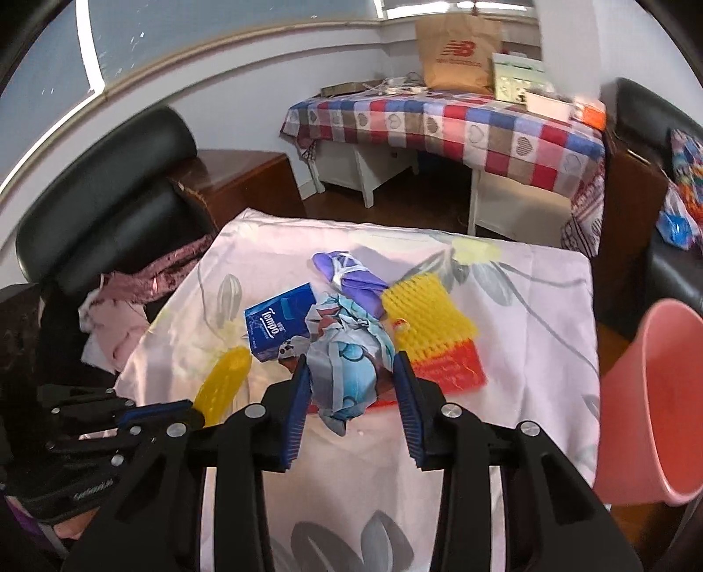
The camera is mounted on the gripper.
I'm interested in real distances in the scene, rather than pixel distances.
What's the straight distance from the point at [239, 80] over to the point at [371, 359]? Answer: 1.324 meters
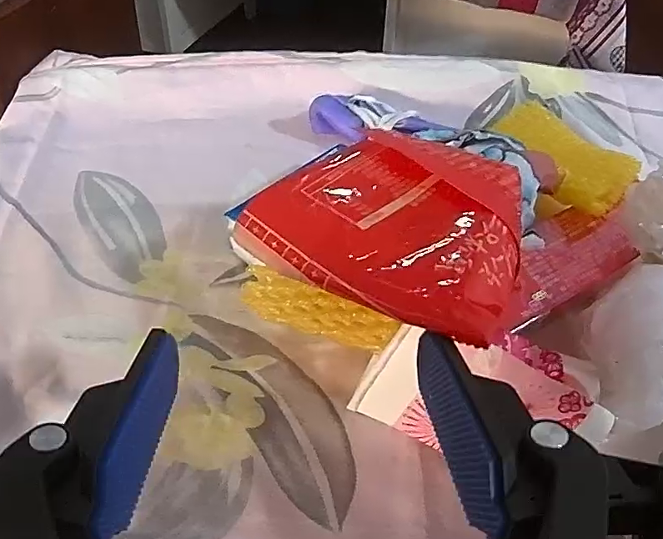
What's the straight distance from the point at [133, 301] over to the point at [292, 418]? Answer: 0.090 meters
